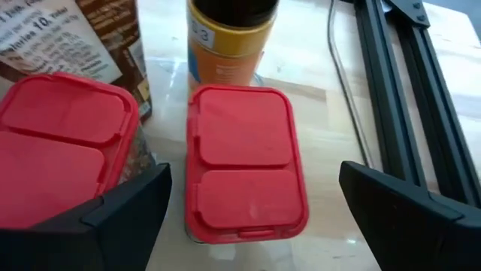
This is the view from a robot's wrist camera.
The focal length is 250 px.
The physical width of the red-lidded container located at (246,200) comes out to 4.5 cm.
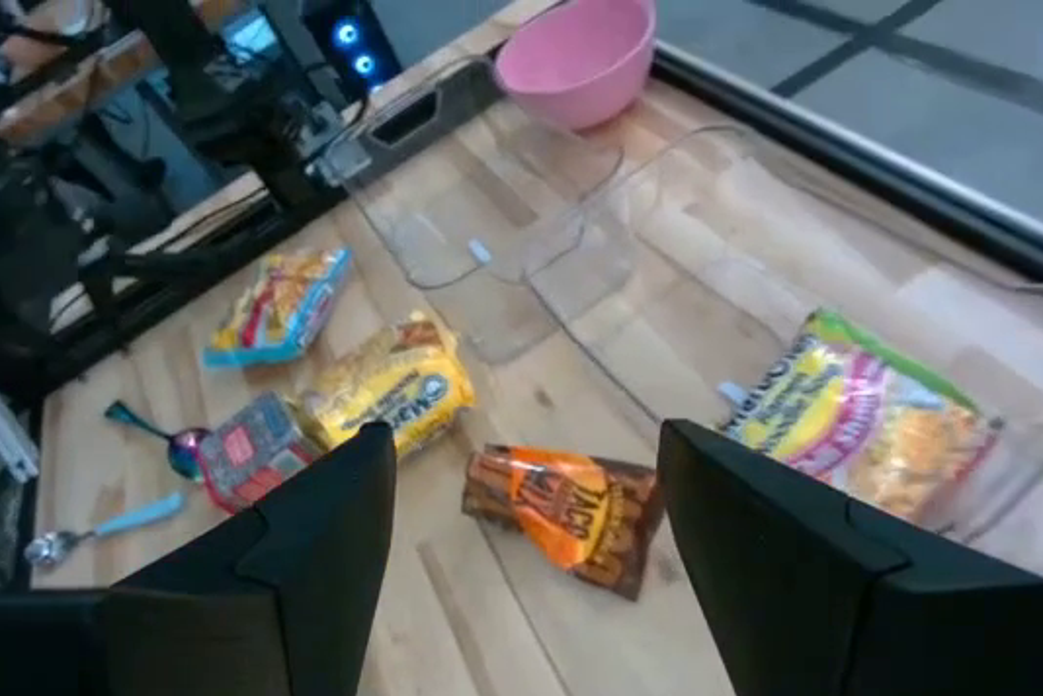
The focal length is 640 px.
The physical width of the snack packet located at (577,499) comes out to 6.3 cm.
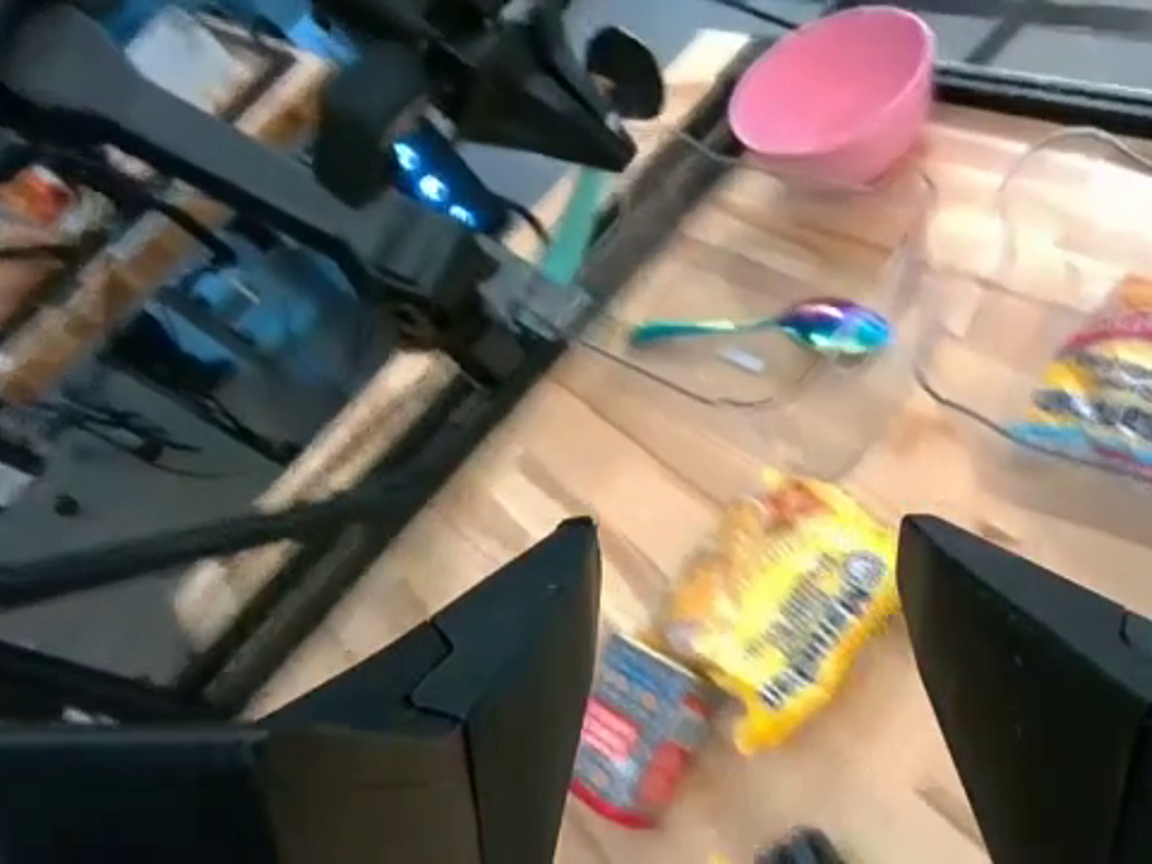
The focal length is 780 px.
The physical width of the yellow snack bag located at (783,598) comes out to 9.8 cm.
